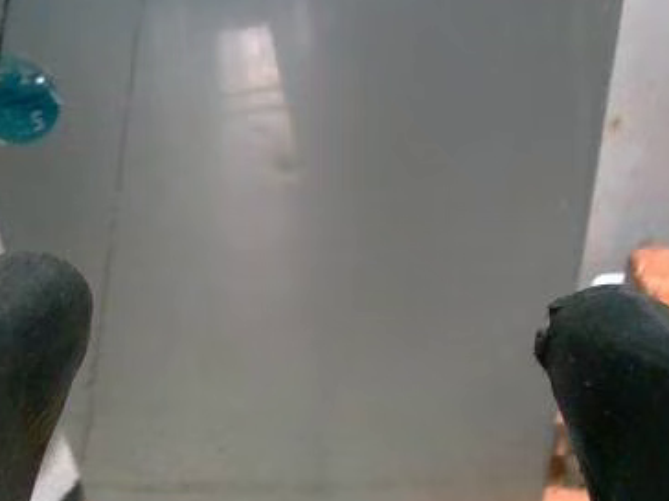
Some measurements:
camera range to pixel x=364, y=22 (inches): 17.9
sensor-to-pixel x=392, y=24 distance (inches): 18.0
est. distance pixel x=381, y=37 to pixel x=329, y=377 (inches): 10.6
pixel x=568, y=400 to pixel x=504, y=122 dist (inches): 16.3
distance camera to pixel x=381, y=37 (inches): 18.1
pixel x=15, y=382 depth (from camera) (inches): 2.9
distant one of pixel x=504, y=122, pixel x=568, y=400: pixel x=504, y=122
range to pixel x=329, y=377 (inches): 23.5
